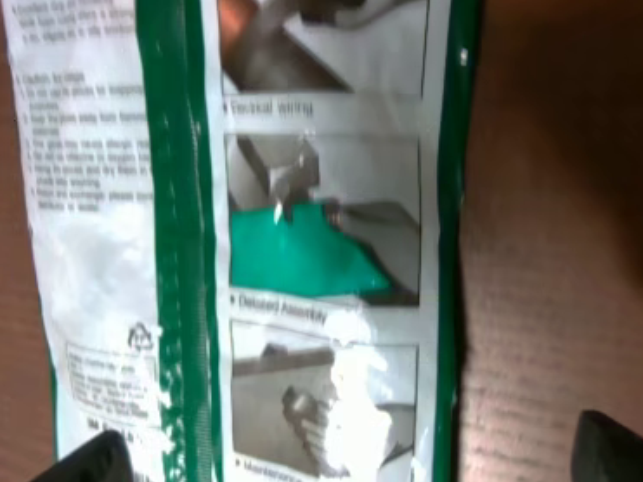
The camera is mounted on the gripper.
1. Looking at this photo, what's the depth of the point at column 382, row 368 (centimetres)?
About 13.0 cm.
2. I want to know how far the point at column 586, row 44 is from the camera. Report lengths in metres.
It's about 0.116 m away.
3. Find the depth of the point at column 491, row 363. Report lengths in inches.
Somewhere near 5.3 in.
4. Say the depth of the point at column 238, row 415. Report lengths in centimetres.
I'd estimate 14.7 cm.
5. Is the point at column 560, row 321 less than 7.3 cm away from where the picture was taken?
no
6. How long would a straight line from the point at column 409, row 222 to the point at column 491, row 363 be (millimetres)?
Around 42 mm, point to point.
